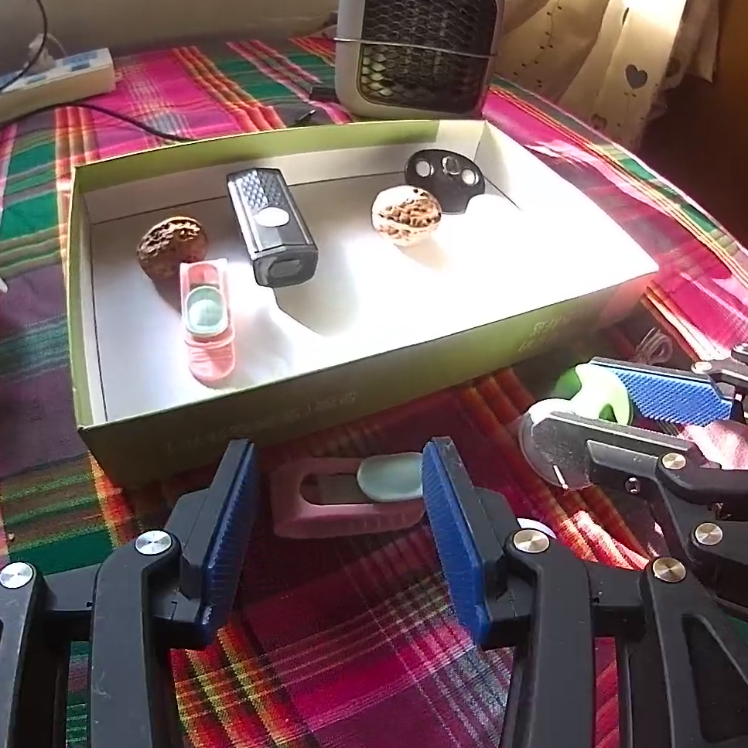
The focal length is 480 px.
Q1. If the robot shifts sideways to the camera's left, does it go toward or away from the pink rubber clip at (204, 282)?
A1. toward

Q2. In a right-to-left scan of the image, is the pink rubber clip met before or after the midpoint?
A2. after

